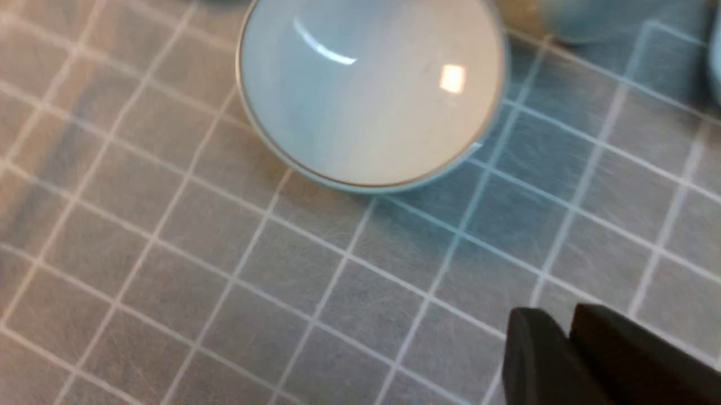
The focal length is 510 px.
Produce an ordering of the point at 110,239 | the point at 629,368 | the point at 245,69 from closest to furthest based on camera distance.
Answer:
the point at 629,368 < the point at 245,69 < the point at 110,239

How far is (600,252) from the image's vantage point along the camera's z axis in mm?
266

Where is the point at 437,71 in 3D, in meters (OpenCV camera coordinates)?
(0.035, -0.073, 0.267)

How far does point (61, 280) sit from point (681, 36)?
0.364m

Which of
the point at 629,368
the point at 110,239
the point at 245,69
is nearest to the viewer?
the point at 629,368

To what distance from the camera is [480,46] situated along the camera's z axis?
25.2cm

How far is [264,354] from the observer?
0.261 metres

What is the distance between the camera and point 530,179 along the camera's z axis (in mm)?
274

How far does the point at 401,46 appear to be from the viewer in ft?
0.903

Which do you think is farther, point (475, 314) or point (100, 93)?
point (100, 93)

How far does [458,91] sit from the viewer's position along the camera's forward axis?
257 millimetres

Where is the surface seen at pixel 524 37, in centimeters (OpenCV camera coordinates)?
(8.7, -9.9, 29.1)

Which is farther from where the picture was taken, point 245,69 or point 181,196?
point 181,196

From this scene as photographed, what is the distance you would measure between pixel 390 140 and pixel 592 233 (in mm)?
116

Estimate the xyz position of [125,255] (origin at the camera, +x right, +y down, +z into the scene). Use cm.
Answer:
(-13.0, 2.3, 27.1)

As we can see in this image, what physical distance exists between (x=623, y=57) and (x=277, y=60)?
0.625 ft

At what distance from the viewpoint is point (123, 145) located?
0.926ft

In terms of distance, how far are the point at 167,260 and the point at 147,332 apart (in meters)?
0.038

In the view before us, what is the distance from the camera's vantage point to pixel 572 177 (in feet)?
0.898

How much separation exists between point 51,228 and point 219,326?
10.6 centimetres

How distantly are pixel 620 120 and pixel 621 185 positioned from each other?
0.037 m

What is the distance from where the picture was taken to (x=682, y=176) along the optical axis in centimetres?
27.2

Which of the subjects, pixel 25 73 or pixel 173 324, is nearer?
pixel 173 324
